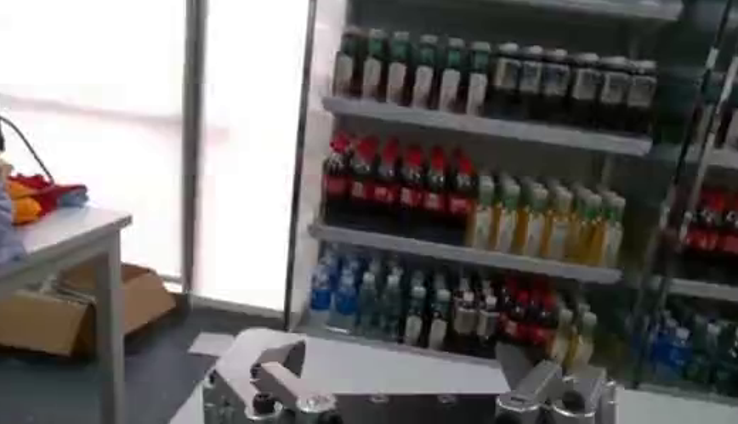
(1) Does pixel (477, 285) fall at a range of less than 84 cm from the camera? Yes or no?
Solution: no
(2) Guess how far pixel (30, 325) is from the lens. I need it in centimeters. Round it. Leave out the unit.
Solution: 167
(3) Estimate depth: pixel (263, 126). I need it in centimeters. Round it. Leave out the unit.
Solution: 196
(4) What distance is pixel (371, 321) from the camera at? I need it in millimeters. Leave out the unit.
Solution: 1382
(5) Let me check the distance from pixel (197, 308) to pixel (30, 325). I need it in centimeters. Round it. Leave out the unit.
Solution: 67
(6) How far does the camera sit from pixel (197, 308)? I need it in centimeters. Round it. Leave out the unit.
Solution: 220
